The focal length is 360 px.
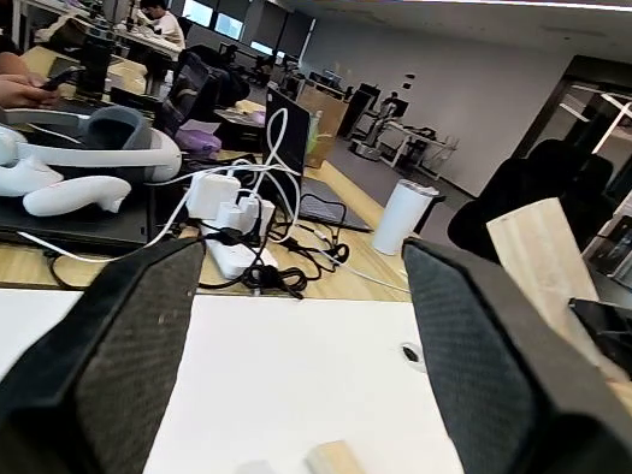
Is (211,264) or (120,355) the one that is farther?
(211,264)

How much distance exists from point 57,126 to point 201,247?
68.9 centimetres

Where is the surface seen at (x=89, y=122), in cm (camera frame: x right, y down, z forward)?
(-40.0, -20.3, 63.6)

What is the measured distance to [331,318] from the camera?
563 mm

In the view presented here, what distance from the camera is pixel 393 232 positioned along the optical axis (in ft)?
2.878

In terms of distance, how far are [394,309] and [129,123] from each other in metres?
0.574

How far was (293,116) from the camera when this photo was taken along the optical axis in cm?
76.5

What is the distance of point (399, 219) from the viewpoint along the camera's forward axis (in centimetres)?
86.3

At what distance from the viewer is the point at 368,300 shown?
0.686 metres

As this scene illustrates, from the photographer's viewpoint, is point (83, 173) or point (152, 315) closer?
point (152, 315)

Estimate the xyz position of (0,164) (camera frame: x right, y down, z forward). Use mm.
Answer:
(-404, -93, 455)

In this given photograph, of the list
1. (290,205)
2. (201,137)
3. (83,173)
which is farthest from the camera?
(201,137)

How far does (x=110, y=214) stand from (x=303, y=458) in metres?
0.417

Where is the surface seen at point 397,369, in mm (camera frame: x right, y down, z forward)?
(115, 187, 516)

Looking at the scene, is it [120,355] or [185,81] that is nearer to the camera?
[120,355]

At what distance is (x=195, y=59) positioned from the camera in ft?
3.278

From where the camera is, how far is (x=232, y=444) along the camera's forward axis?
32.1 cm

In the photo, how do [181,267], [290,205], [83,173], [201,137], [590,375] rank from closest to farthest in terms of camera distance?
1. [590,375]
2. [181,267]
3. [83,173]
4. [290,205]
5. [201,137]

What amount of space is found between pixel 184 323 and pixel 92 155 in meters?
0.531

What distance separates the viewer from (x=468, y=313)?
67 mm

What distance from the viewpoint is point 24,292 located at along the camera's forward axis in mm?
370

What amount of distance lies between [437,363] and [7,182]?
1.808 ft
